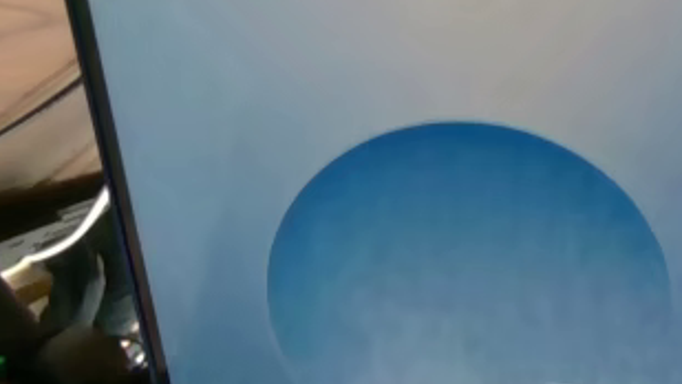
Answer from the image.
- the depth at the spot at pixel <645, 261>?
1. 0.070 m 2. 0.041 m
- 1. 0.070 m
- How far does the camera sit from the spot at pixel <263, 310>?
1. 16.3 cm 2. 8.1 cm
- 2. 8.1 cm
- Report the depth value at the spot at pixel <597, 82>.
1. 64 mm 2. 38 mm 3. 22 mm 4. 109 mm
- 1. 64 mm
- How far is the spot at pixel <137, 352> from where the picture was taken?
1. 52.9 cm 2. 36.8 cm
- 1. 52.9 cm
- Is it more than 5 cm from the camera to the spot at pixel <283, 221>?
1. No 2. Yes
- 2. Yes
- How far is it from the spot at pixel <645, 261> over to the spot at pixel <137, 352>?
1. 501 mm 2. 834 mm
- 1. 501 mm
